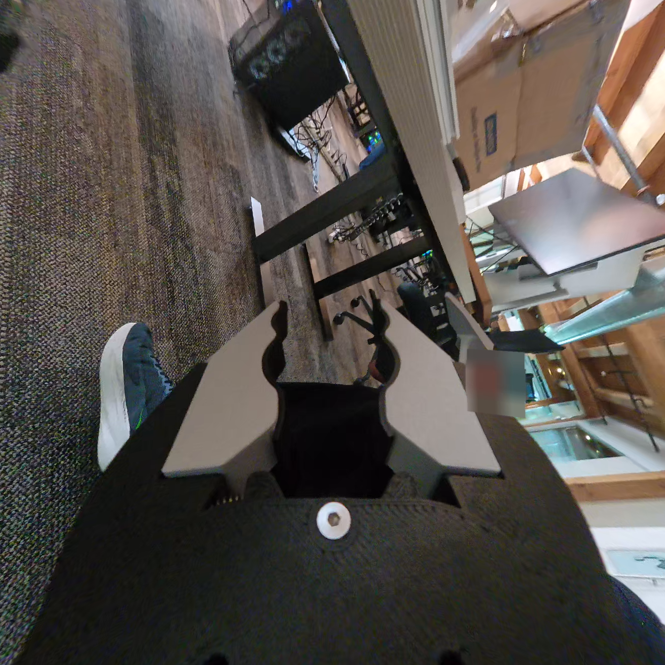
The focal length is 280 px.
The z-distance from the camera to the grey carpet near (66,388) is 20.5 in.
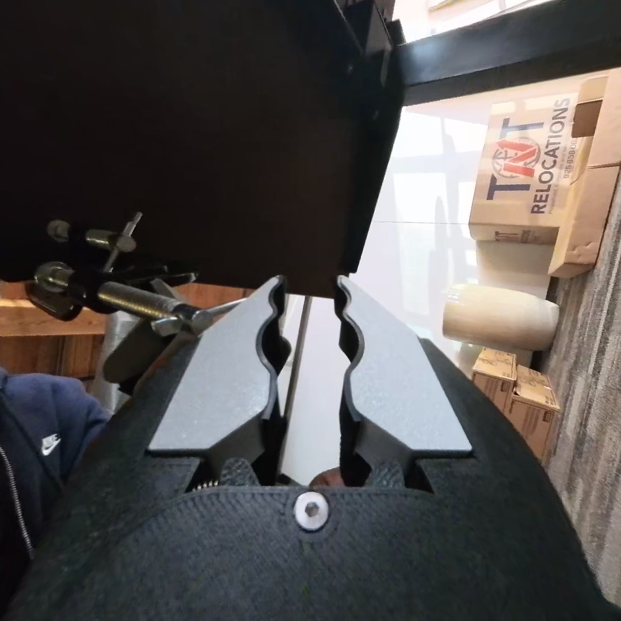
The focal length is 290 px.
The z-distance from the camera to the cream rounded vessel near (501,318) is 96.2 in.
